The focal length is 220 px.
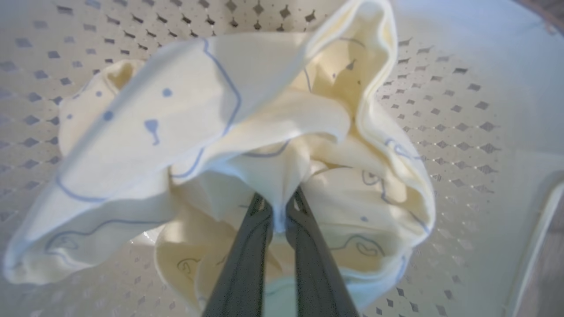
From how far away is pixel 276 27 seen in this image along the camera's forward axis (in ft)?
0.384

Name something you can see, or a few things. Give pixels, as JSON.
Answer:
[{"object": "clothes", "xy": [246, 115]}, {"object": "basket", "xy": [463, 88]}]

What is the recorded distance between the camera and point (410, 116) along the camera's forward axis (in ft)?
0.453

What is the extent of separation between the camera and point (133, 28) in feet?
0.406

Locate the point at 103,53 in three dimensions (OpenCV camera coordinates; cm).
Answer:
(-11.6, -6.6, 13.6)

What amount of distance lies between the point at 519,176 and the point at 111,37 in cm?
23.6

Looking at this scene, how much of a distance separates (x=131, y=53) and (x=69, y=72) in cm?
4.0

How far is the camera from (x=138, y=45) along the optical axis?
5.35 inches

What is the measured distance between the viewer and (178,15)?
112 millimetres

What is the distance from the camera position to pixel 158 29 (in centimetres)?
12.4

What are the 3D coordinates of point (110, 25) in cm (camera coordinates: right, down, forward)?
(-9.9, -7.5, 12.0)

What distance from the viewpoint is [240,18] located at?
11.2 centimetres

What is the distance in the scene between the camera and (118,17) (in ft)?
0.374
